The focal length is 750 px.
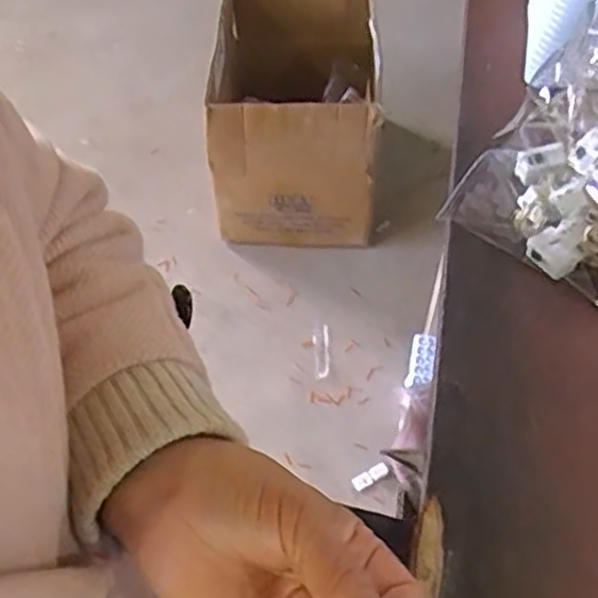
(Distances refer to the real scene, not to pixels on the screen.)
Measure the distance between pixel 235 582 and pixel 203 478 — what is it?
0.141 ft

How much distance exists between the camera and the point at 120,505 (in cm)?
29.2

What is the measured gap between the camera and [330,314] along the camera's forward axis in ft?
4.203

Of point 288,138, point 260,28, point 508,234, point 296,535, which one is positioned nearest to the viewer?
point 296,535

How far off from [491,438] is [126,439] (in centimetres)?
18.3

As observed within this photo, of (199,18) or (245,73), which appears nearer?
(245,73)

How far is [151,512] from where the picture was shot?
0.935 feet

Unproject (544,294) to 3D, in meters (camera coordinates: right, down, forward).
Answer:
(0.137, -0.003, 0.422)

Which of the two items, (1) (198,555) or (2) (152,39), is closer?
(1) (198,555)

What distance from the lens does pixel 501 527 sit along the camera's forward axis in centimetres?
35.1

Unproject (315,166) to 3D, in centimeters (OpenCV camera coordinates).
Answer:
(2.6, -21.2, 120.3)

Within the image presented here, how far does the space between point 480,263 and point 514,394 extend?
84 mm

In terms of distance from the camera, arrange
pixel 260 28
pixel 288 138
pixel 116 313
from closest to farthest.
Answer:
pixel 116 313 < pixel 288 138 < pixel 260 28

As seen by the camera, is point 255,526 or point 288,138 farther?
point 288,138

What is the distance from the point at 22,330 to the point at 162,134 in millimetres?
1388

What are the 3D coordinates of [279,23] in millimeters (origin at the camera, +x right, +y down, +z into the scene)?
(-37, -515, 1412)

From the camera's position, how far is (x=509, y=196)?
0.475 meters

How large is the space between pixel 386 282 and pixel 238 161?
333 mm

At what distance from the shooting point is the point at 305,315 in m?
1.272

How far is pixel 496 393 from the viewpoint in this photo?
15.24 inches

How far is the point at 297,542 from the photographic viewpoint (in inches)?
10.48

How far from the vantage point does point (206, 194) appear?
153.1 centimetres

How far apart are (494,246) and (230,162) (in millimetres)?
844
